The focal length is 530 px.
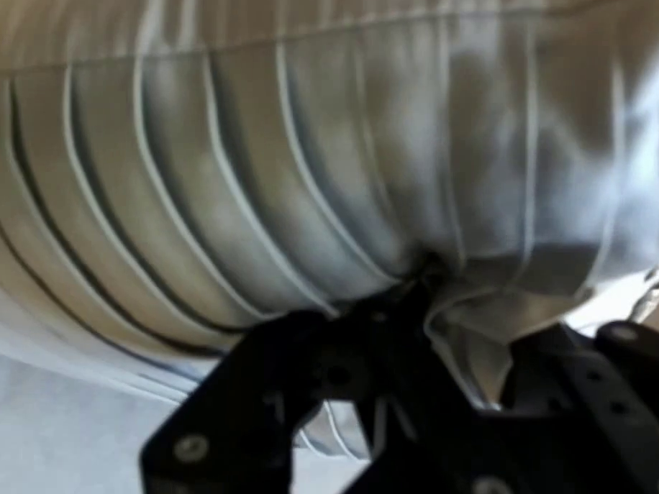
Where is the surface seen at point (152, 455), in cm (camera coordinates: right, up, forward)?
(-2.8, -3.3, 8.5)

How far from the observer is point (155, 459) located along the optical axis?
0.277 feet

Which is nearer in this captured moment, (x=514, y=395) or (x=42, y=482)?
(x=514, y=395)

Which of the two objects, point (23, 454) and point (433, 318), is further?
point (23, 454)

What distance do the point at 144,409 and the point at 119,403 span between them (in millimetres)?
15

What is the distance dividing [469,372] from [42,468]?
30.9 centimetres

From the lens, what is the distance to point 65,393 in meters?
0.309

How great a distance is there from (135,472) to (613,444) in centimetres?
7.1

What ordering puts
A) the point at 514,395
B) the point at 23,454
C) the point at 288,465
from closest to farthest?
the point at 288,465, the point at 514,395, the point at 23,454

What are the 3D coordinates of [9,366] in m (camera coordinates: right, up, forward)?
(-0.174, -0.065, 0.295)

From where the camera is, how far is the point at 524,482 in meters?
0.071

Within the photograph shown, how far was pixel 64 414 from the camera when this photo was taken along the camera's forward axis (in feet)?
1.032

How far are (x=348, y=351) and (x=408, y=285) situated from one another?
0.070 ft

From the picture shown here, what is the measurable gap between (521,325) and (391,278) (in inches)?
1.19

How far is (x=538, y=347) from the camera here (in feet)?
0.382

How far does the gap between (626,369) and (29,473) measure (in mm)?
346

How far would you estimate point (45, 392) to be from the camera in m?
0.305

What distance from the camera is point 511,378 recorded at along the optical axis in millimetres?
121

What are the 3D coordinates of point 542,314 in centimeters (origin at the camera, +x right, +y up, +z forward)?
(4.7, -1.5, 11.5)

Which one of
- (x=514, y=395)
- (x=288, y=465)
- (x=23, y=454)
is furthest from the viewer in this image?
(x=23, y=454)

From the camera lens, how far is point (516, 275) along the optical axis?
0.368 ft

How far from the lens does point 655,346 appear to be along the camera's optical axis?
11.4cm
